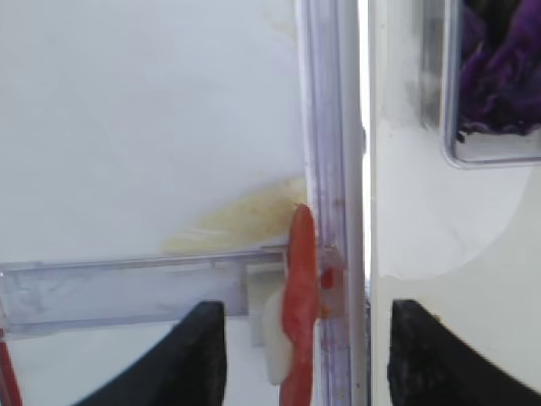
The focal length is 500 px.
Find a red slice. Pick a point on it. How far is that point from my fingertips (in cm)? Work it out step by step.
Where the fingertips would meet: at (309, 336), depth ~ 12.1 cm
Red slice: at (301, 305), depth ~ 19.7 cm
Ahead = object depth - fingertip depth = 19.7 - 12.1 = 7.6 cm
Right of the fingertips ~ -0.3 cm
Down from the fingertips ~ 0.5 cm
Total distance = sqrt(ahead**2 + right**2 + down**2) = sqrt(7.6**2 + (-0.3)**2 + 0.5**2) = 7.6 cm
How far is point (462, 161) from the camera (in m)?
0.235
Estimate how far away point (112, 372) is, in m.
0.261
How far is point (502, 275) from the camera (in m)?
0.257
